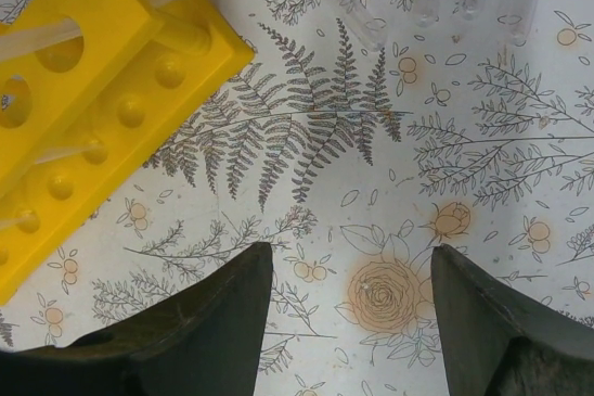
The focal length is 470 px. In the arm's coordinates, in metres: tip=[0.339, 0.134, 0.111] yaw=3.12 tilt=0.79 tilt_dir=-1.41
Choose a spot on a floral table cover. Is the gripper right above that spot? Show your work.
Floral table cover: pixel (586, 153)
Going straight down, the gripper lands at: (388, 212)
Gap right in the picture ≈ 0.099 m
Gap up in the picture ≈ 0.031 m
Picture right, in the arm's axes = (cos(yaw), sin(yaw)) = (cos(3.12), sin(3.12)) = (-1.000, 0.022)
Picture up, in the arm's axes = (-sin(yaw), cos(yaw)) = (-0.022, -1.000)
Move = gap right × picture right + gap up × picture up = 0.099 × (-1.000, 0.022) + 0.031 × (-0.022, -1.000) = (-0.100, -0.029) m
Target = tip + move = (0.339, 0.134) + (-0.100, -0.029) = (0.239, 0.105) m
Distance to move = √((-0.100)² + (-0.029)²) = 0.104 m
Lined up (within 0.02 m)? 0.104 ≥ 0.02, so no
